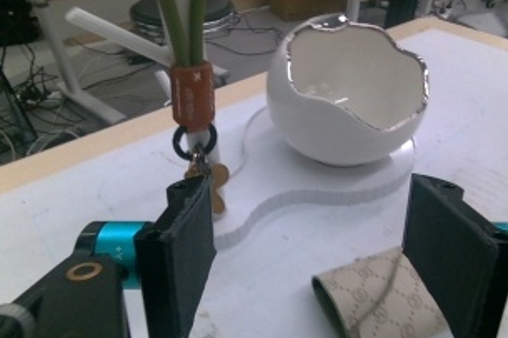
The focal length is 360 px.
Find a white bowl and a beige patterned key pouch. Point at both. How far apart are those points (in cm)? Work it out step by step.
White bowl: at (347, 82), depth ≈ 35.1 cm
Beige patterned key pouch: at (377, 302), depth ≈ 20.8 cm
Difference in the image plane ≈ 17.3 cm
Depth difference = 35.1 − 20.8 = 14.3 cm
Total distance = √(difference in the image plane² + depth difference²) = √(17.3² + 14.3²) = 22.4 cm
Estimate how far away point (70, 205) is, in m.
0.305
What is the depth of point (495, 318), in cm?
7.7
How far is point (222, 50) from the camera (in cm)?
216.3
